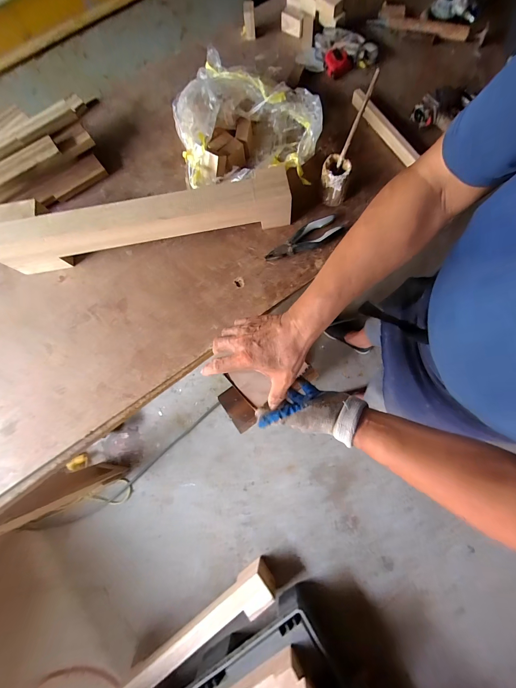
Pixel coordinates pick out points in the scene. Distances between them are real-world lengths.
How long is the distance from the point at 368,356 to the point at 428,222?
1005mm

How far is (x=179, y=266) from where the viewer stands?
0.670 meters

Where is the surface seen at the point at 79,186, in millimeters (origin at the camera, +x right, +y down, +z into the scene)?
(-446, -402, 701)

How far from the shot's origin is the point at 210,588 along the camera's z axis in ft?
3.831

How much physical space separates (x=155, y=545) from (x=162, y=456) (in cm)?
34.9

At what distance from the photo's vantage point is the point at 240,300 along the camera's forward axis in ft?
2.100

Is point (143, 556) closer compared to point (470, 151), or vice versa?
point (470, 151)

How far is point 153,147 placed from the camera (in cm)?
70.2

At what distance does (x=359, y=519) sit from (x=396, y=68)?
5.054 feet

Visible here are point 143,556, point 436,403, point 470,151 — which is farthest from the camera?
point 143,556

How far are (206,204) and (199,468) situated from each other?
1.099 m

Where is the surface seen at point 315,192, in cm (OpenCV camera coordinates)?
(14.2, -37.2, 64.1)

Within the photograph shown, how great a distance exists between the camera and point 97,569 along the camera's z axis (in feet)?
4.165

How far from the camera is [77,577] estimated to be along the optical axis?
1272 mm

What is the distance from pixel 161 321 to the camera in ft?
2.134

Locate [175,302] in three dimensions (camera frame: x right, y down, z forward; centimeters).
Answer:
(-19.0, -10.1, 65.2)

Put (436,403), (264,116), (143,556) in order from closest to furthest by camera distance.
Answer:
1. (436,403)
2. (264,116)
3. (143,556)

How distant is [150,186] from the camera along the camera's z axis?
0.717m

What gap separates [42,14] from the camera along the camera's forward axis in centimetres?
102.8

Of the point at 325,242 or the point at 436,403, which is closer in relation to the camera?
the point at 436,403

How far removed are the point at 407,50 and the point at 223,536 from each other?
174.7cm

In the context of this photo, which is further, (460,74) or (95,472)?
(95,472)

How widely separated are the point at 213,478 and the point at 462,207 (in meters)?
1.286
